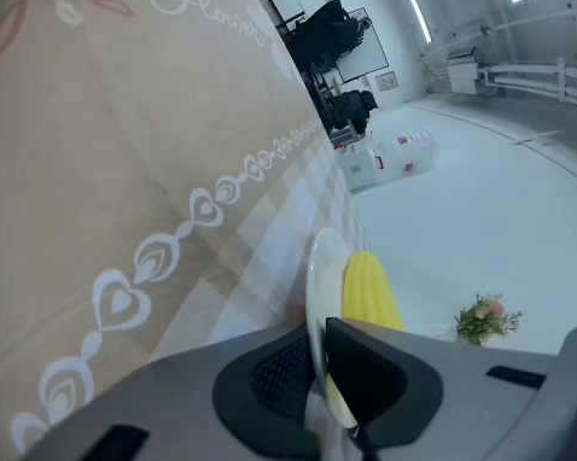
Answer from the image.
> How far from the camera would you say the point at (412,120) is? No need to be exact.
1.9m.
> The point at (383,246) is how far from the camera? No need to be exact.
0.8m.
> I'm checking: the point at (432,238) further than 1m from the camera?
No.
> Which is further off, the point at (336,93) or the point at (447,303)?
The point at (336,93).
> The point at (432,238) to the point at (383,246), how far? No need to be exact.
0.2m.
